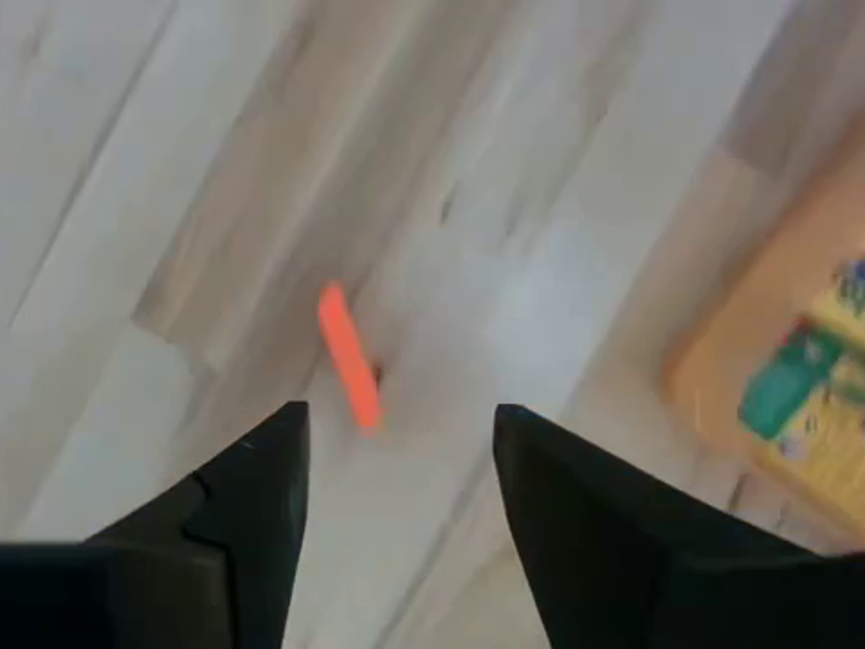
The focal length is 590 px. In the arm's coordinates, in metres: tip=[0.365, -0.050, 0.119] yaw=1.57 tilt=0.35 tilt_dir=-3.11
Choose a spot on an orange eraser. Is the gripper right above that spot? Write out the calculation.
Orange eraser: at (341, 334)
Spot straight below the gripper: (378, 370)
Gap right in the picture ≈ -0.015 m
Gap up in the picture ≈ 0.015 m
Picture right, in the arm's axes = (cos(yaw), sin(yaw)) = (cos(1.57), sin(1.57)) = (0.001, 1.000)
Picture up, in the arm's axes = (-sin(yaw), cos(yaw)) = (-1.000, 0.001)
Move = gap right · picture right + gap up · picture up = -0.015 · (0.001, 1.000) + 0.015 · (-1.000, 0.001) = (-0.015, -0.015) m
Goal = tip + move = (0.365, -0.050) + (-0.015, -0.015) = (0.350, -0.065) m
Distance to move = √((-0.015)² + (-0.015)²) = 0.021 m
Lined up (within 0.02 m)? 0.021 ≥ 0.02, so no
